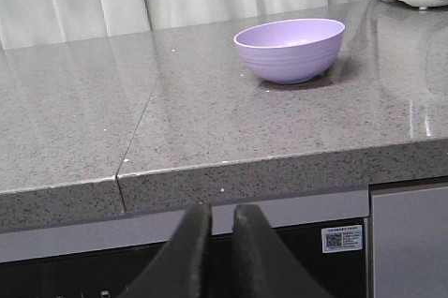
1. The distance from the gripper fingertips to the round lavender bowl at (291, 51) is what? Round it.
Around 41 cm
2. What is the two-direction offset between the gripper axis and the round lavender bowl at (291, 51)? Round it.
Right 8 cm; down 4 cm
